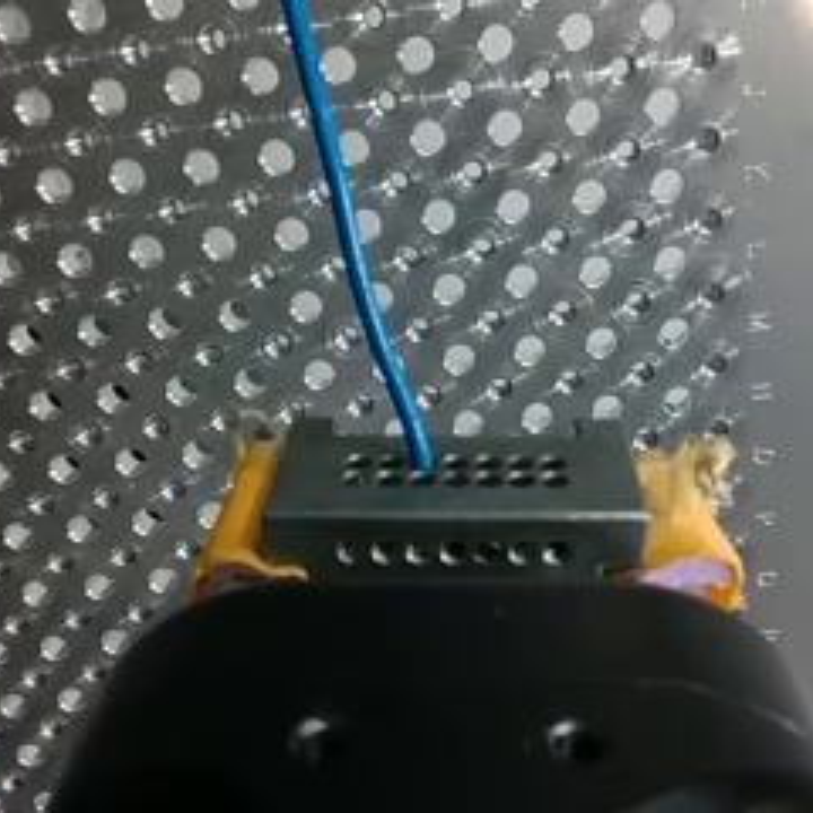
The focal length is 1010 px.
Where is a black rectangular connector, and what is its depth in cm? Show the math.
Position in the image: (526, 509)
Opposite edges: (269, 499), (641, 499)
Size in pixels = 641 - 269 = 372 px
Real size: about 4.3 cm
Distance = focal length * real size / size in pixels = 1010 * 4.3 / 372 = 11.7 cm
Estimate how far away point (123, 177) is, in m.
0.270
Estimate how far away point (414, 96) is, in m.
0.259
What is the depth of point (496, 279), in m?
0.276
